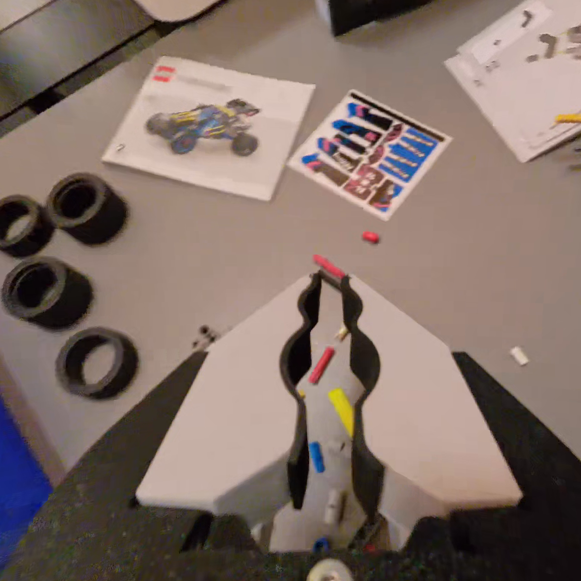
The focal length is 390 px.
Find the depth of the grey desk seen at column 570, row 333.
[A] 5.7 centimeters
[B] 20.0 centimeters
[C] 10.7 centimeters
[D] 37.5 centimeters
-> [B] 20.0 centimeters
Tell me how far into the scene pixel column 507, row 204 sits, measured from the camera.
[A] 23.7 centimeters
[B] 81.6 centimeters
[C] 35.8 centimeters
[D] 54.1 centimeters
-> [A] 23.7 centimeters
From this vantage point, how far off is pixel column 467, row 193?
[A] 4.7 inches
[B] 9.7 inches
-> [B] 9.7 inches
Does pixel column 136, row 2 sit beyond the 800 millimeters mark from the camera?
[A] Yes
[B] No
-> [B] No
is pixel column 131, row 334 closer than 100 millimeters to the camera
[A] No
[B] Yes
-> [A] No
